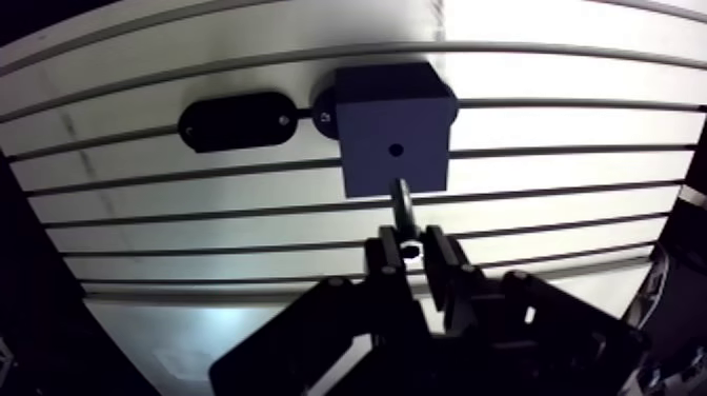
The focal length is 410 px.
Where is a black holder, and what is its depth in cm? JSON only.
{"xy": [237, 120], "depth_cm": 31.4}
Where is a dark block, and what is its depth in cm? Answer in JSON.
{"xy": [395, 126], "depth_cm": 25.6}
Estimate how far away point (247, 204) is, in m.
0.385
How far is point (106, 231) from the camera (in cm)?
41.2
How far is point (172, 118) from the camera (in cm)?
32.8
